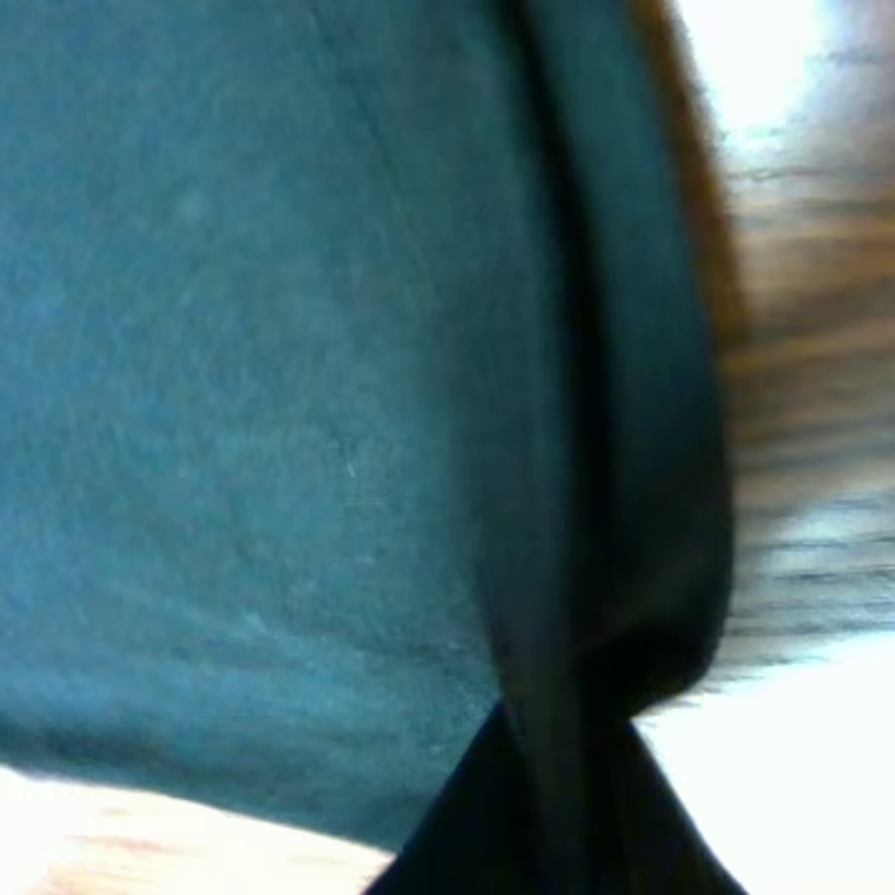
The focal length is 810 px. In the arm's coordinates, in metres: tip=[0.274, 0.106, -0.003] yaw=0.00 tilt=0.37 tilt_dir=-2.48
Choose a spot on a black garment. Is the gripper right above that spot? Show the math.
Black garment: at (247, 461)
Going straight down, the gripper lands at: (572, 693)
Gap right in the image ~ -0.040 m
Gap up in the image ~ 0.027 m
Image right, in the arm's axes = (cos(yaw), sin(yaw)) = (cos(0.00), sin(0.00)) = (1.000, 0.000)
Image up, in the arm's axes = (-sin(yaw), cos(yaw)) = (0.000, 1.000)
Move = gap right * image right + gap up * image up = -0.040 * (1.000, 0.000) + 0.027 * (0.000, 1.000) = (-0.040, 0.027) m
Goal = tip + move = (0.274, 0.106) + (-0.040, 0.027) = (0.234, 0.133) m
Distance to move = sqrt((-0.040)**2 + 0.027**2) = 0.048 m
Lined up (within 0.02 m)? 0.048 >= 0.02, so no
